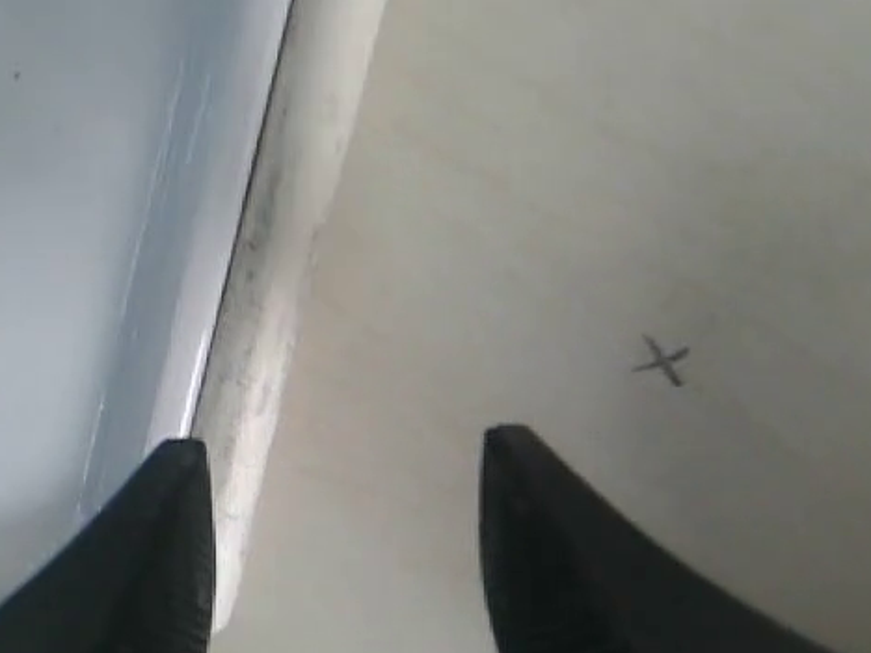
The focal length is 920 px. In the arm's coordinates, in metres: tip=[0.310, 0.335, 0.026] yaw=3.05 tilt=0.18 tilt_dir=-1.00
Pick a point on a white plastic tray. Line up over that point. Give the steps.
White plastic tray: at (8, 41)
Spot straight below the gripper: (365, 374)
Gap right in the picture ~ -0.067 m
Gap up in the picture ~ 0.058 m
Picture right, in the arm's axes = (cos(yaw), sin(yaw)) = (cos(3.05), sin(3.05)) = (-0.996, 0.091)
Picture up, in the arm's axes = (-sin(yaw), cos(yaw)) = (-0.091, -0.996)
Move = gap right * picture right + gap up * picture up = -0.067 * (-0.996, 0.091) + 0.058 * (-0.091, -0.996) = (0.061, -0.064) m
New position = tip + move = (0.310, 0.335) + (0.061, -0.064) = (0.371, 0.271) m
Distance to move = sqrt(0.061**2 + (-0.064)**2) = 0.088 m
Lined up to begin with (within 0.02 m)? 0.088 >= 0.02, so no
